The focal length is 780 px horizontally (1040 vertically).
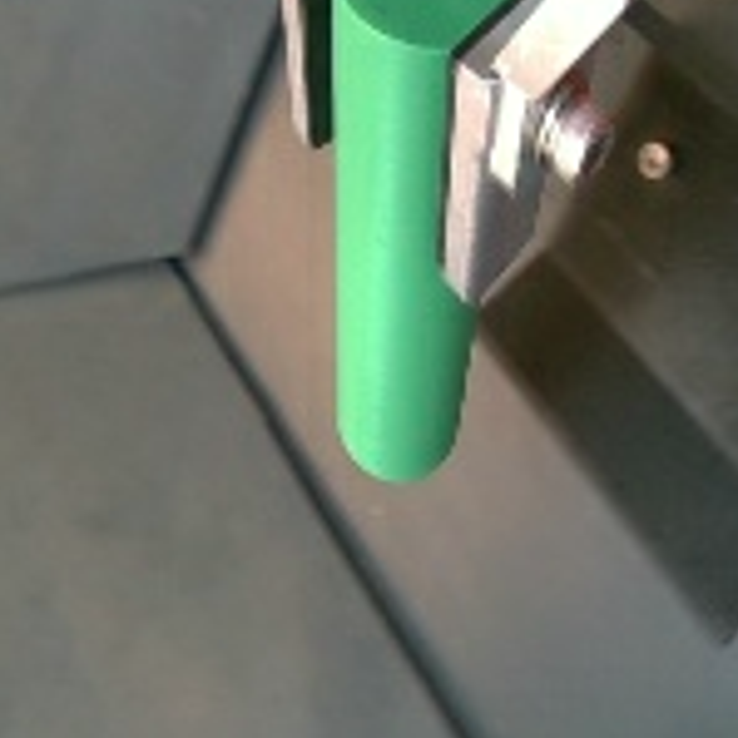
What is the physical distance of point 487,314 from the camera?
29.2 cm

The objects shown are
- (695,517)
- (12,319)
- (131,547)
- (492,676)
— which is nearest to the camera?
(695,517)

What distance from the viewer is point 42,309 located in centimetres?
44.8

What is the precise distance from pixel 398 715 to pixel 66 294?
0.262 metres

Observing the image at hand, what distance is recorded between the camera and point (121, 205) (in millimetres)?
430

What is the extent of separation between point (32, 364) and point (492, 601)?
0.273 m

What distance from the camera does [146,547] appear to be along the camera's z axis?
1.268 feet

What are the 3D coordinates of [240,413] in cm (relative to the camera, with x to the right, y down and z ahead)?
(-6.8, 1.7, 40.9)

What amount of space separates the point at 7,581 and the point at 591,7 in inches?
14.68

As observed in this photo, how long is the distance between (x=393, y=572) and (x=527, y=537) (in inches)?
2.84

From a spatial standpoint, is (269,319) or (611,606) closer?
(611,606)

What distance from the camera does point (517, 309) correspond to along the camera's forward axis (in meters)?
0.293

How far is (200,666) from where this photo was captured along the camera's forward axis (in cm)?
36.2

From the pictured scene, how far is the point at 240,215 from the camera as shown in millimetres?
419

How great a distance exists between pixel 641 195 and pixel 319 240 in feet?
0.535

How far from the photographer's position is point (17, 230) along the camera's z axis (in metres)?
0.439

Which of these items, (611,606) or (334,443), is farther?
(334,443)

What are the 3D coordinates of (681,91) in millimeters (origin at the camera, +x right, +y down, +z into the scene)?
(111, -74, 269)

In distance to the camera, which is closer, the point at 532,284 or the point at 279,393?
the point at 532,284

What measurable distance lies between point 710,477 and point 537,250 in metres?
0.093

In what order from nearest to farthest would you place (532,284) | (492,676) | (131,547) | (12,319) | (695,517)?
(695,517) → (532,284) → (492,676) → (131,547) → (12,319)

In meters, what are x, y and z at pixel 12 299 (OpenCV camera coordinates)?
(-0.210, -0.031, 0.454)

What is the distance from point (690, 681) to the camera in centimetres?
28.6
